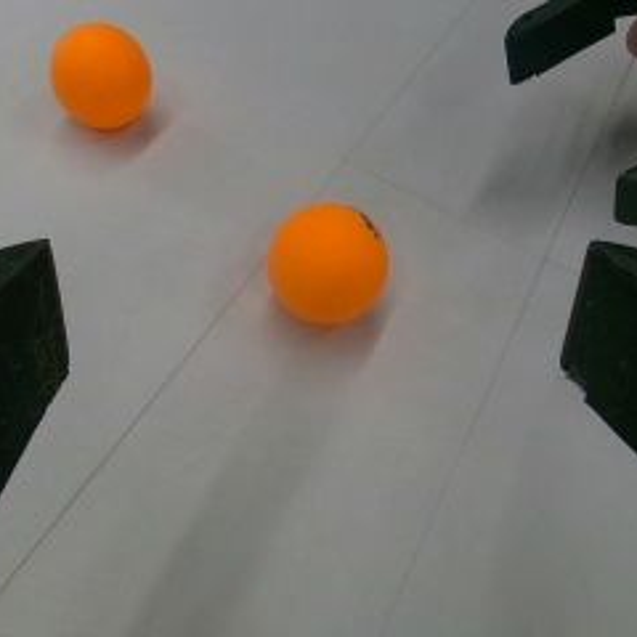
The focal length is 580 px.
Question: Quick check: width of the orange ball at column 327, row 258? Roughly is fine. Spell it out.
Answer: Four centimetres.

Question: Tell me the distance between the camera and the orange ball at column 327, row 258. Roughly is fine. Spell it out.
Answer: Eighteen centimetres.

